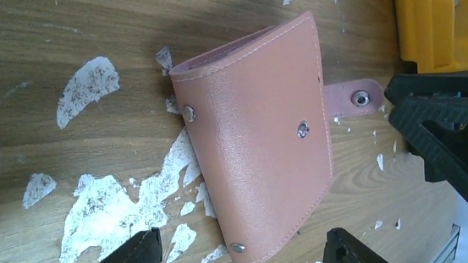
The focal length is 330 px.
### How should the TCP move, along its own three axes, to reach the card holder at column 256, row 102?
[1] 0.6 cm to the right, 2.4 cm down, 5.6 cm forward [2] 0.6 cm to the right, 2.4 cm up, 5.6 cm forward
2

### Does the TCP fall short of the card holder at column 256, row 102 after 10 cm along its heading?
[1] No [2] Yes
1

